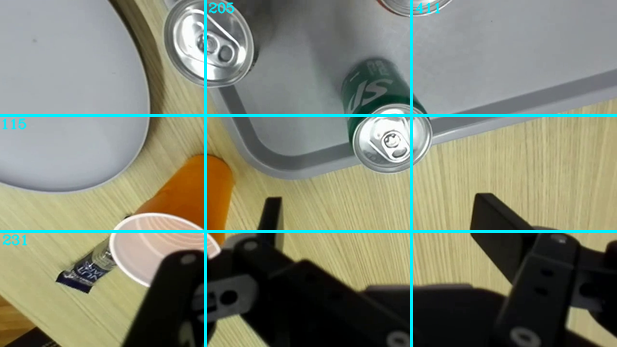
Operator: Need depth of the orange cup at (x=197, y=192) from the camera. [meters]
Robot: 0.326
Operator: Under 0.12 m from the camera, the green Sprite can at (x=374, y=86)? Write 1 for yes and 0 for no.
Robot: 0
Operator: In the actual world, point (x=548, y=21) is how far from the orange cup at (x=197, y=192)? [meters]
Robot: 0.338
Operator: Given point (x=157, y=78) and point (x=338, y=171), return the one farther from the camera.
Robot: point (x=338, y=171)
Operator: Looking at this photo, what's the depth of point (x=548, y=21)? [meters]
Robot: 0.294
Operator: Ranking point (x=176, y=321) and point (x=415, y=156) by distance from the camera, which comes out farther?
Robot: point (x=415, y=156)
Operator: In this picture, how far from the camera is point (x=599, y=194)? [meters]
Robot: 0.390
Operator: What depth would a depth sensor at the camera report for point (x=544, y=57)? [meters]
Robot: 0.311
